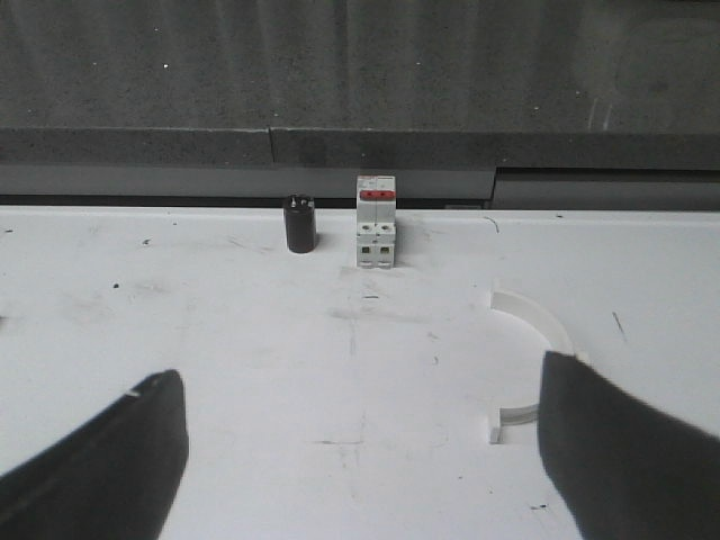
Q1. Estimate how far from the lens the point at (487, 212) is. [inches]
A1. Roughly 23.2 in.

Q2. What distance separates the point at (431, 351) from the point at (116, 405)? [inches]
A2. Roughly 14.6 in.

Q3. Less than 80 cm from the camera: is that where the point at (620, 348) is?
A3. Yes.

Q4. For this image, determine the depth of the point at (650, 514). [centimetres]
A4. Roughly 7.9 cm.

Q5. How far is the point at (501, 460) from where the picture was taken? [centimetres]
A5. Roughly 37.7 cm.

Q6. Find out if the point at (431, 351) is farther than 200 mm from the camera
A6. Yes.

